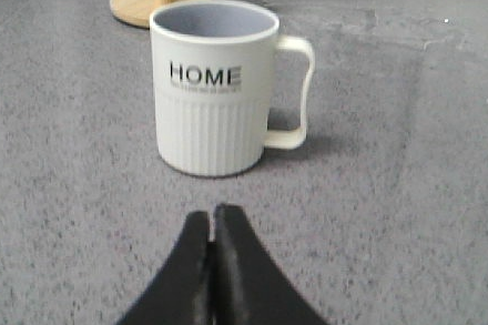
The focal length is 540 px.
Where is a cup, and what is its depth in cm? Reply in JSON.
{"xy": [214, 47], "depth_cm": 31.7}
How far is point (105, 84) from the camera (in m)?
0.483
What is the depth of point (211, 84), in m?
0.329
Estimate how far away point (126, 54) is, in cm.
54.4
